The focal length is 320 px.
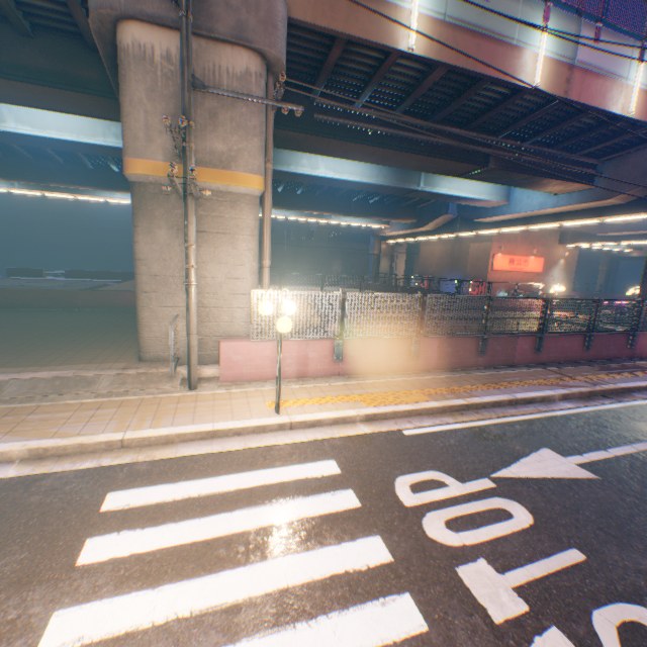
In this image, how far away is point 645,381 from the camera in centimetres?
959

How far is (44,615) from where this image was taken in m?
2.80

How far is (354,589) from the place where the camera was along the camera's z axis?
317 cm

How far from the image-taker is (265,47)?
309 inches

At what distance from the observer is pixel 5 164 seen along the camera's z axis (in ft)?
73.8

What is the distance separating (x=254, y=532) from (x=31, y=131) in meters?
19.2

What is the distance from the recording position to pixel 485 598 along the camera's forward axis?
10.3ft

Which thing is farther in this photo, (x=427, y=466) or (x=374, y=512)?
(x=427, y=466)

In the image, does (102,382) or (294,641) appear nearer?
(294,641)

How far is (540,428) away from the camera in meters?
6.75

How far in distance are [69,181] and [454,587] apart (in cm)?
3150

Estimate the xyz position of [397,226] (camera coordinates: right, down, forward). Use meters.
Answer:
(8.35, -10.85, 36.34)

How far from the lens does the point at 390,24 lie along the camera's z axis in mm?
9453

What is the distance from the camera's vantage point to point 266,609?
116 inches

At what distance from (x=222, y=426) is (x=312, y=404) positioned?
1.89m

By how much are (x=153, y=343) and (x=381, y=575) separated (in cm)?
745

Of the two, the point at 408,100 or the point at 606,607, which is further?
the point at 408,100

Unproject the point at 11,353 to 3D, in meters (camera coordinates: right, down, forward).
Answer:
(-8.26, 0.79, 8.57)

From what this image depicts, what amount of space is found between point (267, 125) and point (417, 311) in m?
6.44

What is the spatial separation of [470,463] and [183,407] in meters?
5.33

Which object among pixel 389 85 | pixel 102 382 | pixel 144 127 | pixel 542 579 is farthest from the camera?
pixel 389 85

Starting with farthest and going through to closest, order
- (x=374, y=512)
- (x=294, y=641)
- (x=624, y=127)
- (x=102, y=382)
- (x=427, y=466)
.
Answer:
(x=624, y=127) → (x=102, y=382) → (x=427, y=466) → (x=374, y=512) → (x=294, y=641)

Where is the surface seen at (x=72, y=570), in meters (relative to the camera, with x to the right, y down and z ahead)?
(-2.49, 2.45, 3.21)
